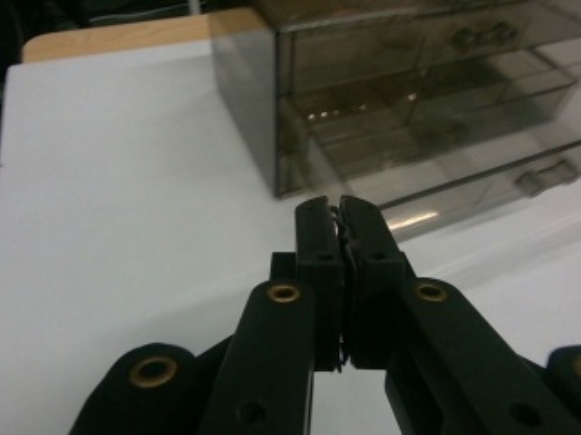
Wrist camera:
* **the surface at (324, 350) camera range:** 8.2 cm
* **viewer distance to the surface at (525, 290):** 20.8 cm
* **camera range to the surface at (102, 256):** 21.3 cm
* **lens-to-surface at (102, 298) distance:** 19.7 cm
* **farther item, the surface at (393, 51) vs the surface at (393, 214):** the surface at (393, 51)
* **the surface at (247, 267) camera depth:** 21.1 cm
